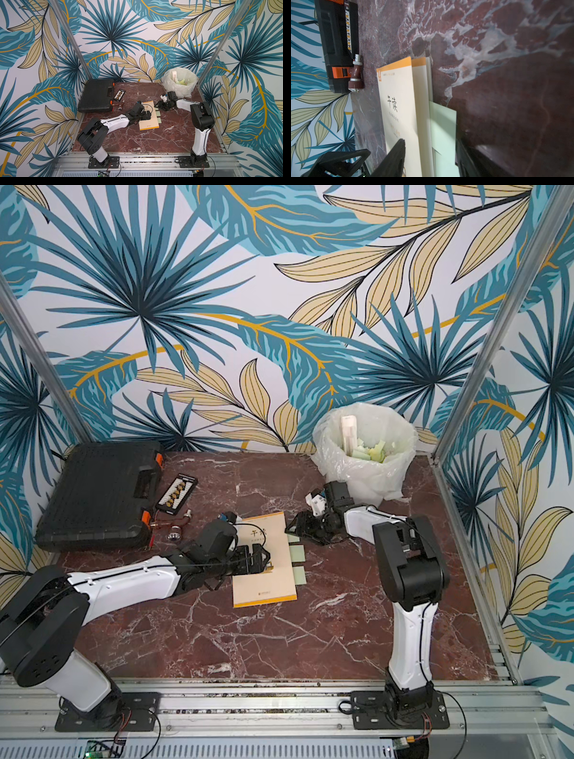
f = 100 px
From the maroon metal connector at x=355, y=73 to the surface at x=395, y=126 it is 235 mm.
The maroon metal connector at x=355, y=73 lies at roughly 298 mm from the camera.
From the viewpoint of this photo, the pale green paper sticky note at x=442, y=122 is 106 mm away.
The straight-line distance between the pale green paper sticky note at x=442, y=122 and the surface at x=500, y=100 is 58 mm.
The straight-line distance between the surface at x=360, y=103 and the surface at x=449, y=142 is 422 mm.
Out of the surface at x=323, y=38 and the surface at x=449, y=142, closest to the camera is the surface at x=449, y=142.
Of the surface at x=360, y=103 and the surface at x=395, y=126, the one in front from the camera's view is the surface at x=395, y=126.
Comparing the surface at x=514, y=19 with the surface at x=428, y=58, the nearer to the camera is the surface at x=514, y=19.
